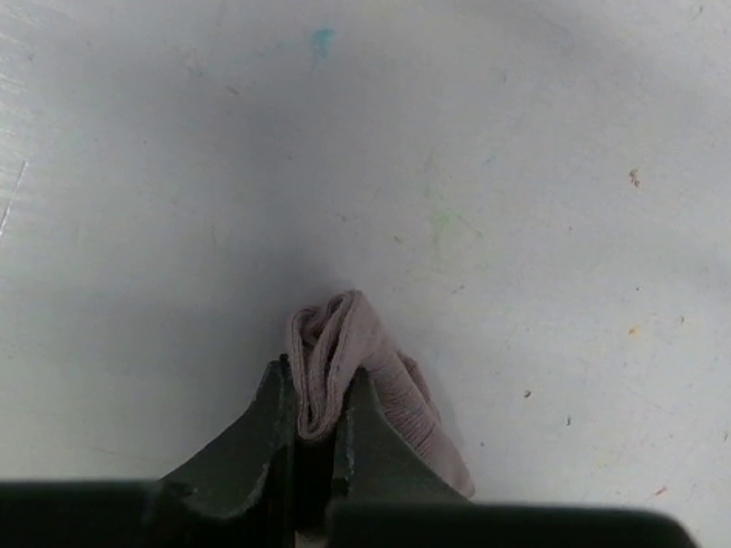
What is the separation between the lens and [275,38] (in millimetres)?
131

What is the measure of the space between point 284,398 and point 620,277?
127 millimetres

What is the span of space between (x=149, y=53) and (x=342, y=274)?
0.223 ft

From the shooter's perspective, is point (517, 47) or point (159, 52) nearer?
point (159, 52)

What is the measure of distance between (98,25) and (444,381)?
0.130 m

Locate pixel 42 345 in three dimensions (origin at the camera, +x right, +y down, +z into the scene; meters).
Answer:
(-0.075, 0.017, 0.138)

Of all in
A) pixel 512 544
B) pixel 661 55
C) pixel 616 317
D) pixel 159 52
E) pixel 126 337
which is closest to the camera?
pixel 512 544

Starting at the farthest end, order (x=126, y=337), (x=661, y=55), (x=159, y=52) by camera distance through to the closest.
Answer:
(x=661, y=55)
(x=126, y=337)
(x=159, y=52)

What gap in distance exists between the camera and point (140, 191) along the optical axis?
0.435ft

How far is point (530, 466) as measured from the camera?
0.217 m

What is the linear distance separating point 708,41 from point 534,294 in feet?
0.275

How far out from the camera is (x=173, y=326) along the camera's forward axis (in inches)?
5.80

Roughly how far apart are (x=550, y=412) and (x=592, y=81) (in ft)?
0.356

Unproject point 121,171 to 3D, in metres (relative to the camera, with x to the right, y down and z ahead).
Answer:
(-0.052, -0.022, 0.130)

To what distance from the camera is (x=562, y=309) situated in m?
0.192

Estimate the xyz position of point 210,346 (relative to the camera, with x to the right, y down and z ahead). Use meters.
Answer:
(-0.039, 0.019, 0.153)

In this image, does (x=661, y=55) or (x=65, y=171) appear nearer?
(x=65, y=171)

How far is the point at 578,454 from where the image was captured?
0.224 m

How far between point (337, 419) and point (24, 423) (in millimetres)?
86

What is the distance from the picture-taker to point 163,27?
12.2 cm

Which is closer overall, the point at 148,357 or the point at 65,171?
the point at 65,171

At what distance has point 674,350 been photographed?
0.721ft

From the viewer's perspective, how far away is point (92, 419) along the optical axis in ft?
0.489
